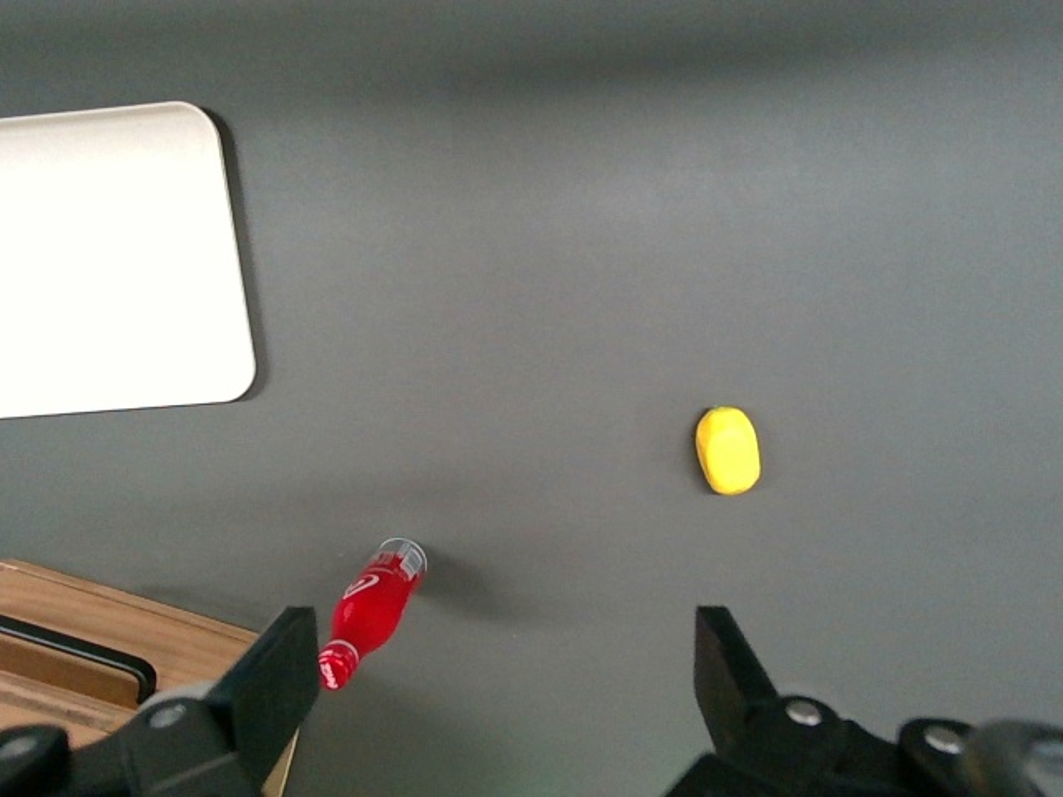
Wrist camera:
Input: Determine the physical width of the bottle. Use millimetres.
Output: 50
